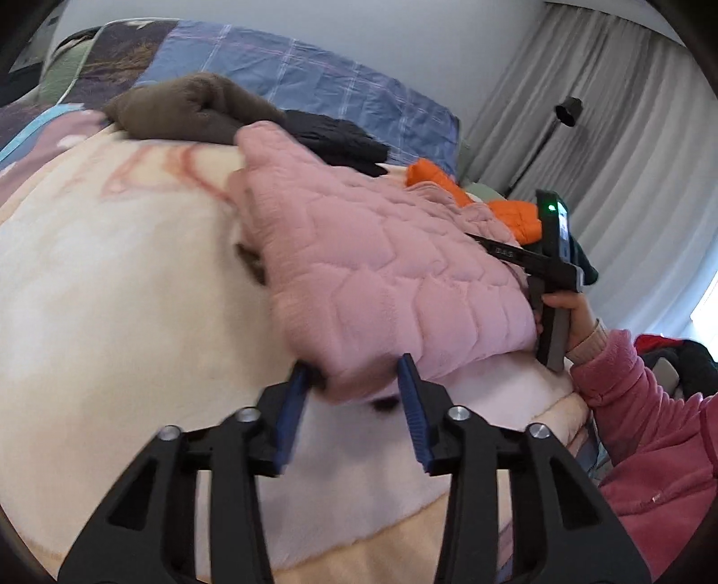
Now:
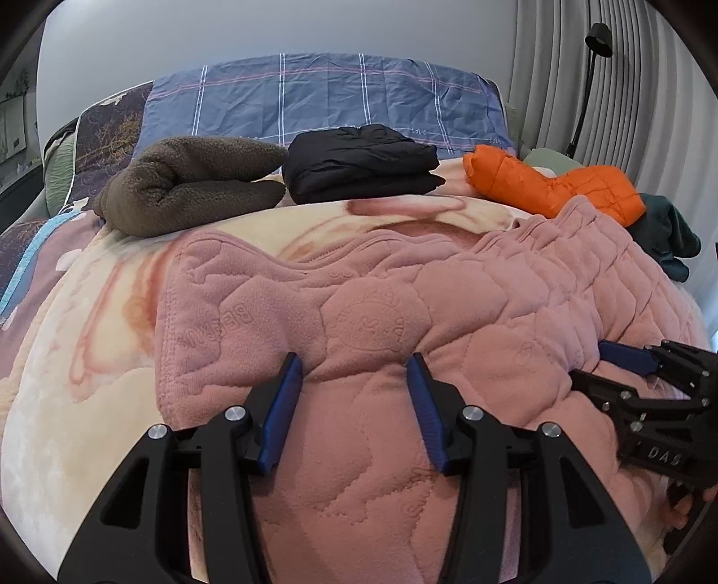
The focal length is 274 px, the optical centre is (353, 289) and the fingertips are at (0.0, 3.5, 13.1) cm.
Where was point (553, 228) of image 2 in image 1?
[458, 210]
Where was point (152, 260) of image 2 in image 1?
[180, 149]
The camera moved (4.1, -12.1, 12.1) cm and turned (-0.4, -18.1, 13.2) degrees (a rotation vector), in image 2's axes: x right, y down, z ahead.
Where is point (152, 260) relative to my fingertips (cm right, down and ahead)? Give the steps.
Match in image 1: (180, 149)
Lens distortion: too large to triangulate
Estimated depth ≈ 24.5 cm
Right of the camera ≈ -22.4 cm
Down from the camera ≈ -3.2 cm
From the fingertips = (right, down, depth) - fingertips = (-22.4, -3.2, 24.5) - (0.0, 3.5, 13.1) = (-22.4, -6.7, 11.4) cm
Between the fingers? no
